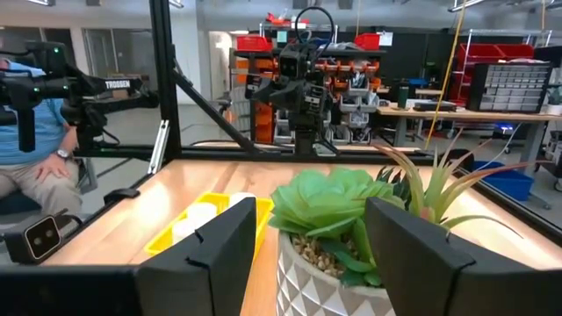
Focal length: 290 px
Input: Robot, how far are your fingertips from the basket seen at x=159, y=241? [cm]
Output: 27.0
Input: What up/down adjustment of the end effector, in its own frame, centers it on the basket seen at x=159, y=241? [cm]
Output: down: 14.5
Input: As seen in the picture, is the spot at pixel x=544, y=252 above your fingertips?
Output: no
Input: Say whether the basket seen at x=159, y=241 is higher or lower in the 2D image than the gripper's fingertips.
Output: lower
